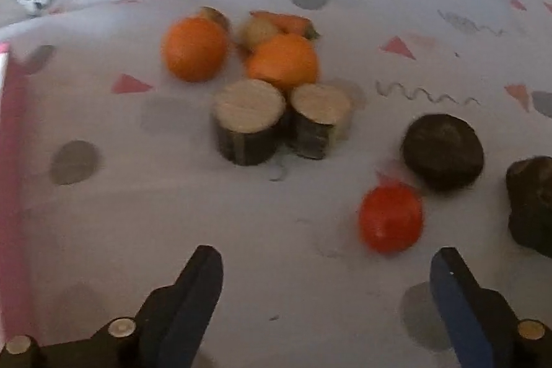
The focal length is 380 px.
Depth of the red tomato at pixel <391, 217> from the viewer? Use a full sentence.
Measured from the camera, the red tomato at pixel <391, 217> is 6.0 in away.
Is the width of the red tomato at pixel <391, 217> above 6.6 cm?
no
